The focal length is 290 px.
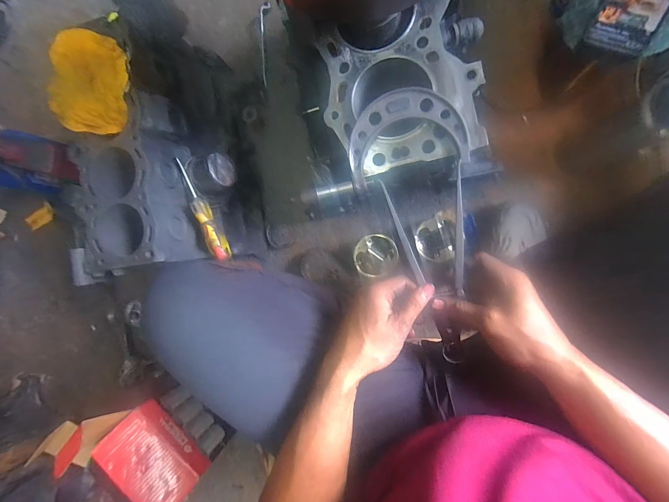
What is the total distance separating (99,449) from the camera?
572 mm

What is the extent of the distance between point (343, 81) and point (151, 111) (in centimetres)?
33.0

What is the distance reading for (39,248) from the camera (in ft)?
2.597

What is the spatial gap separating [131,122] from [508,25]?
2.473 feet

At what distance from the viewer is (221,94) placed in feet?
2.102

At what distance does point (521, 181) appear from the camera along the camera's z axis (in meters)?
0.626

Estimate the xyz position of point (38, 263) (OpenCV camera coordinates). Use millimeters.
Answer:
(-796, 33, 791)

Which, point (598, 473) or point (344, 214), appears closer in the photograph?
point (598, 473)

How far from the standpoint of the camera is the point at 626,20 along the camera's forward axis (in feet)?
1.287

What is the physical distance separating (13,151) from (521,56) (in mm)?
1056

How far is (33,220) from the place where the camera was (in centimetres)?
79.2

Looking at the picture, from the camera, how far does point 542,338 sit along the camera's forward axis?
0.272m

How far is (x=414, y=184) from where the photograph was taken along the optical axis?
64.6 cm

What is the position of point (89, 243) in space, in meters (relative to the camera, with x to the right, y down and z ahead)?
(-0.403, -0.013, 0.483)

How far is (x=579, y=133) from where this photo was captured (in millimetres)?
576

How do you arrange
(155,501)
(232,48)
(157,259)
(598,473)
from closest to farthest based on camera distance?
(598,473) < (157,259) < (155,501) < (232,48)

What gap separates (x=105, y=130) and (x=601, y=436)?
2.493ft

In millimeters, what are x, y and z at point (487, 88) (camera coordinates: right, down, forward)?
(329, -350, 631)

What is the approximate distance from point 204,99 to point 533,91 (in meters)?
0.681

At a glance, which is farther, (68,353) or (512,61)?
(68,353)

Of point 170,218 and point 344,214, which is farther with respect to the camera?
point 344,214

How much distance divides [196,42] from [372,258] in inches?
26.45

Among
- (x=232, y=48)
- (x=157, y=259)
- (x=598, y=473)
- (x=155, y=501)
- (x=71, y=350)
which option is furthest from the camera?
(x=71, y=350)
